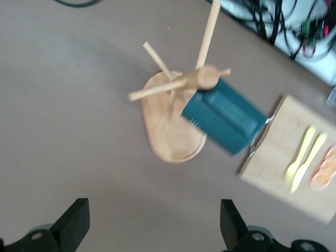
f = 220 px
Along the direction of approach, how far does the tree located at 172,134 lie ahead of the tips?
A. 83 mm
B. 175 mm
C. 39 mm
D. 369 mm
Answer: D. 369 mm
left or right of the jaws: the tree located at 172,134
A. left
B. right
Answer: B. right
